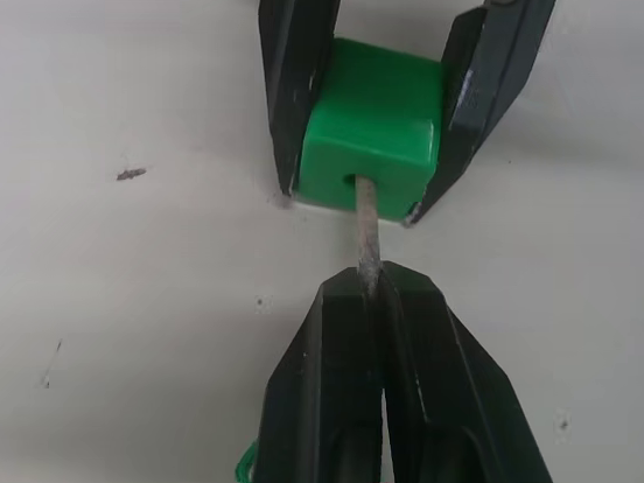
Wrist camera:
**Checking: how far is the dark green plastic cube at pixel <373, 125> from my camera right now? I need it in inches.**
3.8 inches

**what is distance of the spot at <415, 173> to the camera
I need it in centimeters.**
10.1 centimeters

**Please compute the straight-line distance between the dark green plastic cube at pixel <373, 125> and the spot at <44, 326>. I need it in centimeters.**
8.8 centimeters

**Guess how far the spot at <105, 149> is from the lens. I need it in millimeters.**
125 millimeters

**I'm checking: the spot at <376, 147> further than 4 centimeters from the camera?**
yes

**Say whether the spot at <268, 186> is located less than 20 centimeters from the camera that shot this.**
yes

